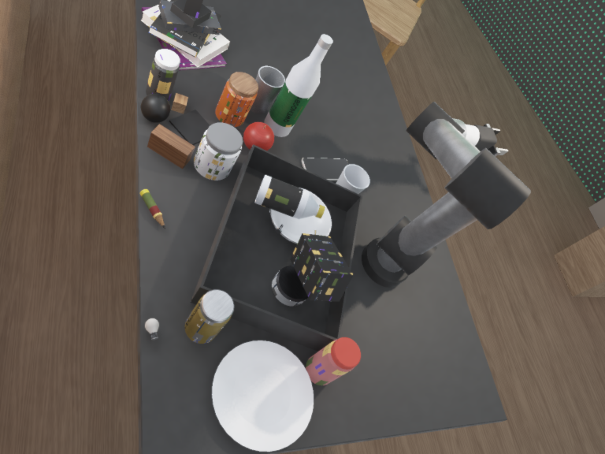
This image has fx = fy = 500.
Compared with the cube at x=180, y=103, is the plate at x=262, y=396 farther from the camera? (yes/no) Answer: no
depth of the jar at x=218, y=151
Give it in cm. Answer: 109.5 centimeters
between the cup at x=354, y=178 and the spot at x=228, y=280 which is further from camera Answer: the cup at x=354, y=178
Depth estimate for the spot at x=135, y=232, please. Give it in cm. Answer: 177.7 centimeters
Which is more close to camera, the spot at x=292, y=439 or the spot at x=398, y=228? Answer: the spot at x=292, y=439
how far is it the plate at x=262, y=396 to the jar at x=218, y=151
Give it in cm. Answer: 51.7 centimeters
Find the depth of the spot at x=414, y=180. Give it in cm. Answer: 149.2 centimeters
